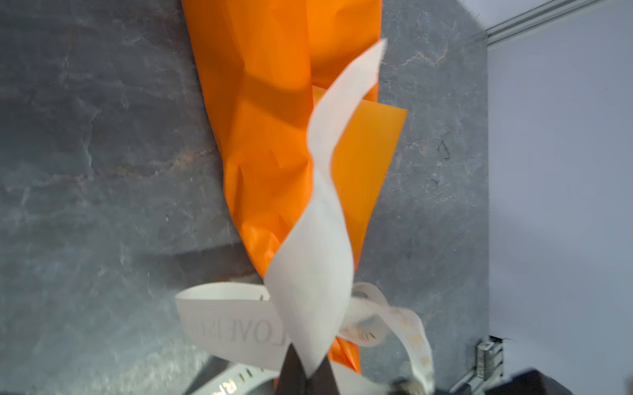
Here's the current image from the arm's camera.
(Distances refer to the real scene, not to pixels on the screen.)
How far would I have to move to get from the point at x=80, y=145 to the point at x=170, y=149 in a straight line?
roughly 5.5 cm
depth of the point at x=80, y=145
roughly 17.0 cm
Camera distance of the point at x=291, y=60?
roughly 18.3 cm
